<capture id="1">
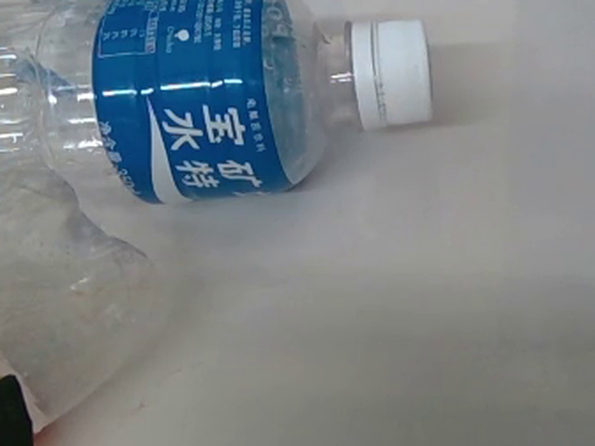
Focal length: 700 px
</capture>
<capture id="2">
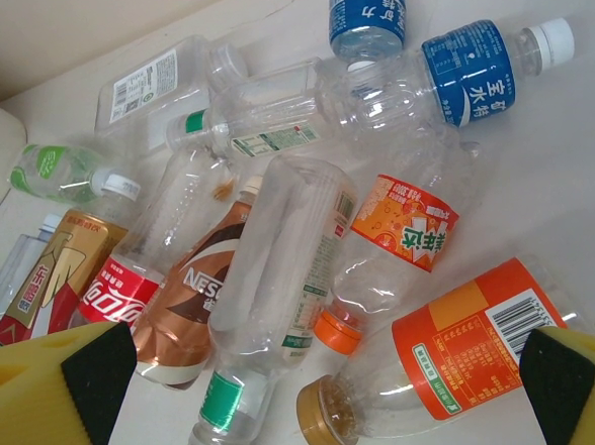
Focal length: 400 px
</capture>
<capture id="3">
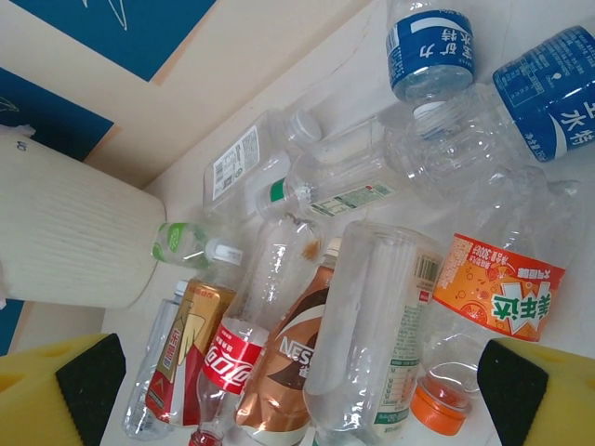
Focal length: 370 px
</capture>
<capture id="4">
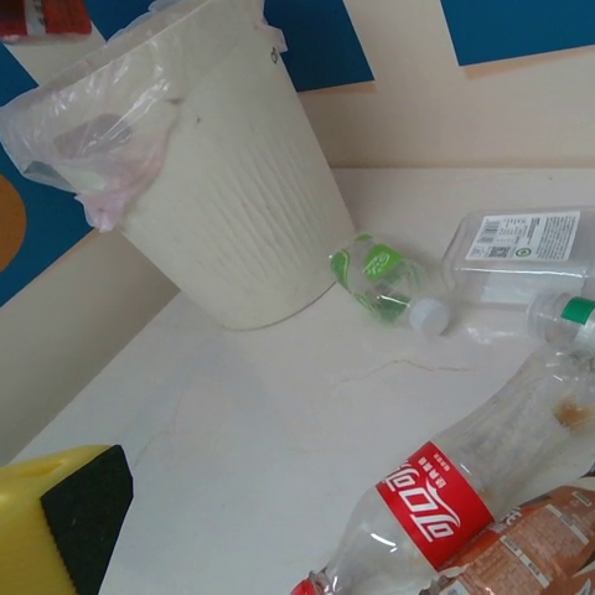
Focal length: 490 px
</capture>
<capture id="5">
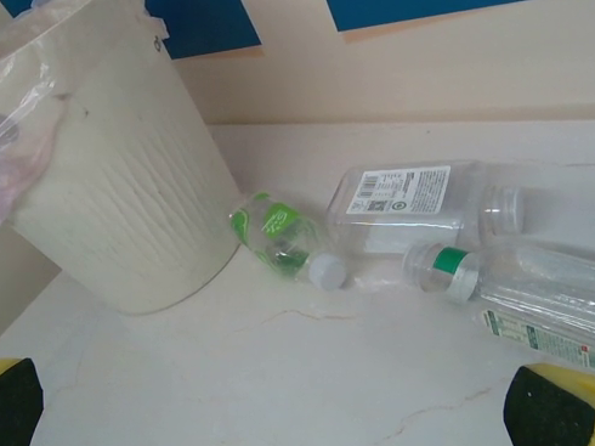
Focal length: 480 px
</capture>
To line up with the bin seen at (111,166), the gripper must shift left.
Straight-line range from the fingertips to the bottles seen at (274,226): 37.4 centimetres.
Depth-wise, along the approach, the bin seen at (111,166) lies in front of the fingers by 32.6 centimetres.
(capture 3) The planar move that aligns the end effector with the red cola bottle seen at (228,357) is 6.0 centimetres left and 16.8 centimetres down.
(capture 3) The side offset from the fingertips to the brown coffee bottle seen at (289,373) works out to 0.7 centimetres left.
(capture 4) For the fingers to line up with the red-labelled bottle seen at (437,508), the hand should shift 4.1 centimetres right.
